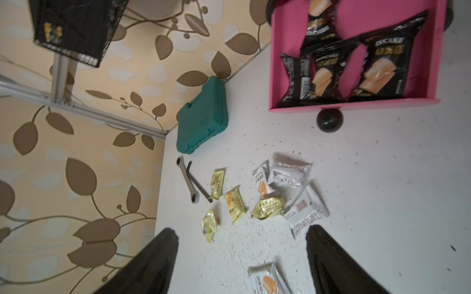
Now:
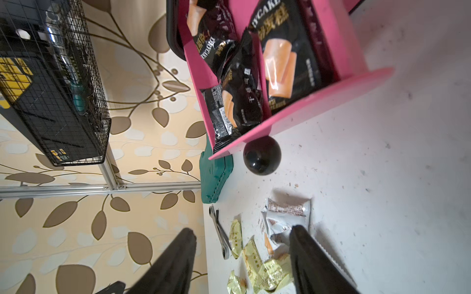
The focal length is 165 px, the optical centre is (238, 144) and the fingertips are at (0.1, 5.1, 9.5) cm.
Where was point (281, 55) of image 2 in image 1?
[385, 69]
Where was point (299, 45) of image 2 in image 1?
[400, 70]
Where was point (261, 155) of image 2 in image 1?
[333, 119]
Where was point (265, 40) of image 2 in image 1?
[380, 56]
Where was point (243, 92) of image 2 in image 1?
[335, 75]
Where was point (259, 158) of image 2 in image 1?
[331, 121]
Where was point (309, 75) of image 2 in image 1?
[397, 87]
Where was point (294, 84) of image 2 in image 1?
[382, 87]
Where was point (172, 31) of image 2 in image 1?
out of view
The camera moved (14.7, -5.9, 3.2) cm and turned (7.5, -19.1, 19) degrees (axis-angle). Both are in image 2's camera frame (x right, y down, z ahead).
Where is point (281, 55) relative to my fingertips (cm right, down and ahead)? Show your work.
In image 1: (385, 69)
Lens distortion: small
Corrected for the turn = (385, 69) rotated by (-7.5, 19.1, -19) degrees = (457, 0)
Disparity in x = 457 - 281 = 176 px
Pixels from centre = 457 - 238 = 219 px
Depth = (focal length * move right - pixels from centre * move ahead) / disparity = (165 * 14.7 - 219 * 3.2) / 176 = (2425.5 - 700.8) / 176 = 1724.7 / 176 = 9.8 cm
Right of the camera: about 2.5 cm
Down from the camera: about -4.9 cm
From the fingertips = (right, down, depth) - fingertips = (2.5, -4.9, 9.8) - (0.1, 5.1, 9.5) = (2.4, -10.0, 0.3) cm
Between the fingers? no
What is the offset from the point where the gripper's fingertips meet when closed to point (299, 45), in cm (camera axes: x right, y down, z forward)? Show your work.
In image 1: (400, 70)
Lens distortion: small
Corrected for the turn = (400, 70) rotated by (-7.5, 19.1, -19) degrees = (485, -12)
Disparity in x = 485 - 299 = 186 px
Pixels from centre = 485 - 238 = 247 px
Depth = (focal length * move right - pixels from centre * move ahead) / disparity = (165 * 14.7 - 247 * 3.2) / 186 = (2425.5 - 790.4) / 186 = 1635.1 / 186 = 8.8 cm
Right of the camera: about 3.3 cm
Down from the camera: about -4.9 cm
From the fingertips = (right, down, depth) - fingertips = (3.3, -4.9, 8.8) - (0.1, 5.1, 9.5) = (3.2, -10.0, -0.7) cm
Between the fingers? no
